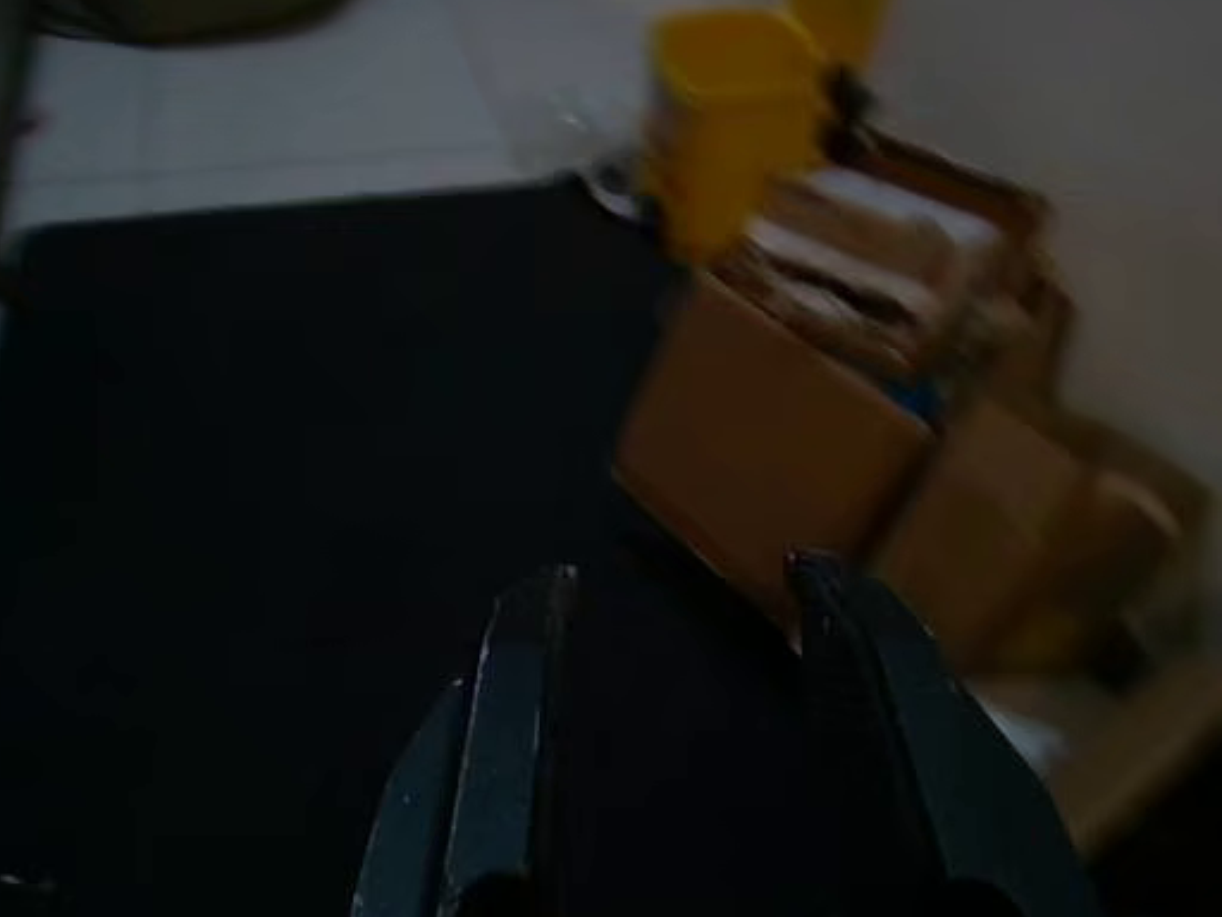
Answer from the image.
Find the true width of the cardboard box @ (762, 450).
about 24.2 cm
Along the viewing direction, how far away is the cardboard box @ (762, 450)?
about 83.7 cm
